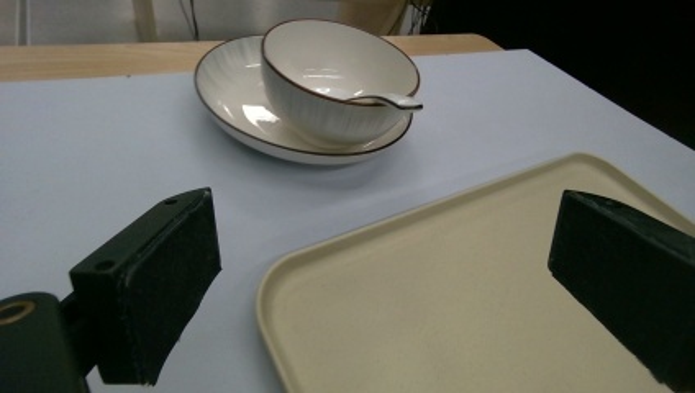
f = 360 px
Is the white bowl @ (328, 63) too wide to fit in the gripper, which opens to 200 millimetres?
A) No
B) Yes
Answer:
A
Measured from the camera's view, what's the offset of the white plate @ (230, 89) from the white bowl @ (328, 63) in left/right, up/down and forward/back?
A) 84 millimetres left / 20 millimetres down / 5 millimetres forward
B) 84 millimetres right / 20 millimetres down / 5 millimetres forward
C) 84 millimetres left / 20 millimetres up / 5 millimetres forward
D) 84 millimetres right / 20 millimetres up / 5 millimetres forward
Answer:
A
